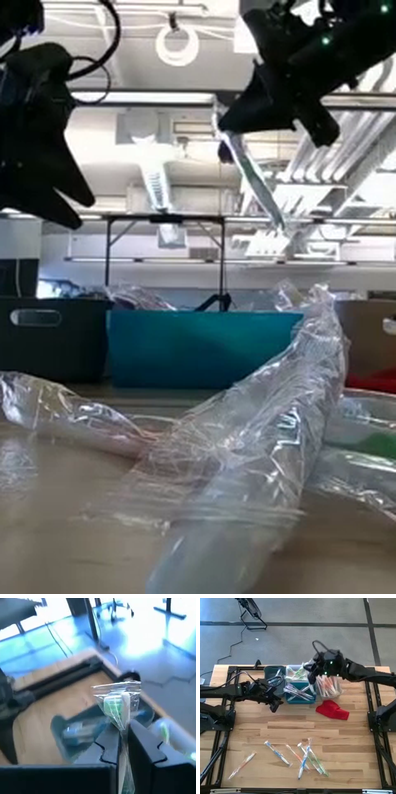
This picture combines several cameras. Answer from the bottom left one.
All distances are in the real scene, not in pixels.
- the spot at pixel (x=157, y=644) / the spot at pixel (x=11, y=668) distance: 6.7 ft
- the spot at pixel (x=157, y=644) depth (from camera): 7.5 ft
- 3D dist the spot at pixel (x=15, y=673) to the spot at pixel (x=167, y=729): 8.2 ft
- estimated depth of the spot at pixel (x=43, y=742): 1.5 ft
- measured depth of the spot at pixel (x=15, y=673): 8.1 ft
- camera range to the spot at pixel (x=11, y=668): 8.4 ft
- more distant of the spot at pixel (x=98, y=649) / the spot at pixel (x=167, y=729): the spot at pixel (x=98, y=649)
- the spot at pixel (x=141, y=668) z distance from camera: 6.6 ft
